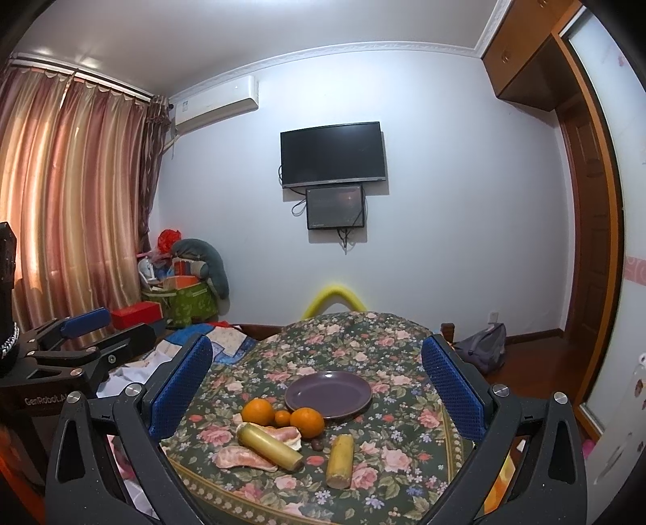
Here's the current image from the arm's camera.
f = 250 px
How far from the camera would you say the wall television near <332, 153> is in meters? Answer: 1.60 metres.
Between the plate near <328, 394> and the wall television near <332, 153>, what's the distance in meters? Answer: 1.53 metres.
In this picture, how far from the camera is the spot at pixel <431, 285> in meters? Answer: 1.66 metres.
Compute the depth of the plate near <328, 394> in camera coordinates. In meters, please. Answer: 0.52 metres.
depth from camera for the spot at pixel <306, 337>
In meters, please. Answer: 0.89 metres.
